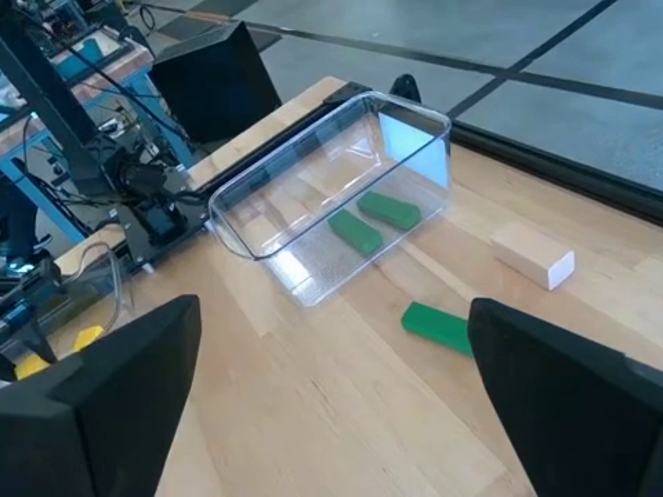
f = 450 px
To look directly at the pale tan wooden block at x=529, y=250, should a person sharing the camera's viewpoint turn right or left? right
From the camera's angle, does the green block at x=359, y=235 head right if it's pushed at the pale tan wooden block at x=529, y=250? yes
